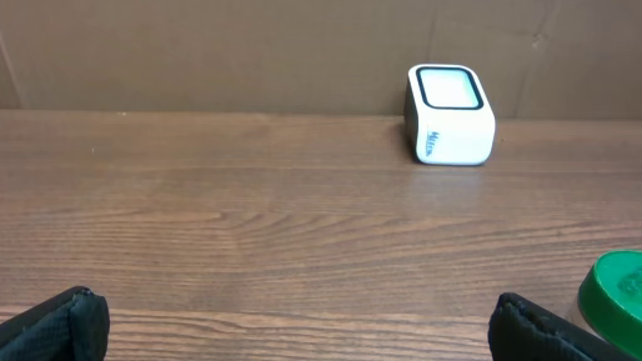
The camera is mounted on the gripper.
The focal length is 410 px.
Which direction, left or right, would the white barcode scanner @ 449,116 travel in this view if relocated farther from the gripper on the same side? right
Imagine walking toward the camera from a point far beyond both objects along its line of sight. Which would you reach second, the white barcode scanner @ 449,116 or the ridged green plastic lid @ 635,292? the ridged green plastic lid
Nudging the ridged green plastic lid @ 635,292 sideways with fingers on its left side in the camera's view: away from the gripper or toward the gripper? away from the gripper
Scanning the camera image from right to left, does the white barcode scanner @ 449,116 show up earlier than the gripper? yes
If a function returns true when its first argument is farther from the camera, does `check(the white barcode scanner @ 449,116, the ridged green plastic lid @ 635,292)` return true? yes
